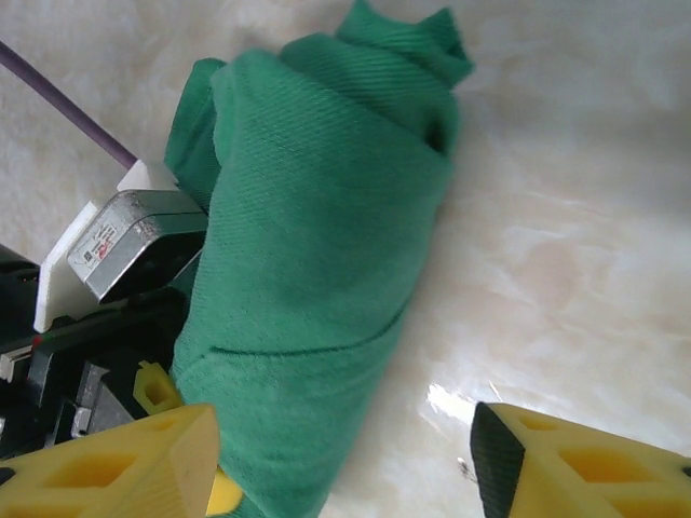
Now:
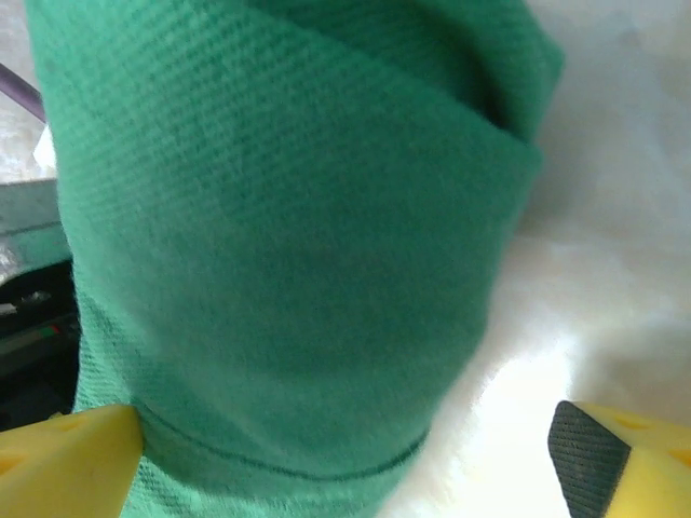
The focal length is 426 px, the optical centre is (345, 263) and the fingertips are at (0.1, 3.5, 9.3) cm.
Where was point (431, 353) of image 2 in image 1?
[401, 258]
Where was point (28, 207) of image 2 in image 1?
[164, 203]
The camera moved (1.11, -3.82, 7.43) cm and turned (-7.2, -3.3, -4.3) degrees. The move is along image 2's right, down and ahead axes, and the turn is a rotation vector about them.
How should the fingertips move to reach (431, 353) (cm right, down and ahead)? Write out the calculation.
In image 1: (401, 258)
Lens distortion: small
Corrected for the turn = (401, 258) rotated by (7.2, 3.3, 4.3) degrees = (429, 209)
Shift in y = 209 − 353 = -144 px
Pixels from centre = 209 − 263 = -54 px
Depth = (focal length × move down − pixels from centre × move ahead) ÷ shift = (426 × (-3.82) − (-54) × 7.43) ÷ (-144) = (-1627.32 − (-401.22)) ÷ (-144) = -1226.1 ÷ (-144) = 8.5 cm
Right of the camera = (x − centre x) × depth ÷ focal length = (431 − 345) × 8.5 ÷ 426 = 1.7 cm
Down from the camera = (y − centre y) × depth ÷ focal length = (353 − 263) × 8.5 ÷ 426 = 1.8 cm
Offset = (right, down, depth) − fingertips = (1.7, 1.8, 8.5) − (0.1, 3.5, 9.3) = (1.6, -1.7, -0.8) cm
Between the fingers? no
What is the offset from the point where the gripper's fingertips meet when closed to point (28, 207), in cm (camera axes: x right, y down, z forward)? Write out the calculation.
In image 1: (164, 203)
Lens distortion: small
Corrected for the turn = (164, 203) rotated by (7.2, 3.3, 4.3) degrees = (195, 136)
Shift in x = 195 − 28 = 167 px
Pixels from centre = 195 − 345 = -150 px
Depth = (focal length × move right − pixels from centre × move ahead) ÷ shift = (426 × 1.11 − (-150) × 7.43) ÷ 167 = (472.86 − (-1114.5)) ÷ 167 = 1587.36 ÷ 167 = 9.5 cm
Right of the camera = (x − centre x) × depth ÷ focal length = (28 − 345) × 9.5 ÷ 426 = -7.1 cm
Down from the camera = (y − centre y) × depth ÷ focal length = (207 − 263) × 9.5 ÷ 426 = -1.2 cm
Offset = (right, down, depth) − fingertips = (-7.1, -1.2, 9.5) − (0.1, 3.5, 9.3) = (-7.2, -4.7, 0.2) cm
Between the fingers? no
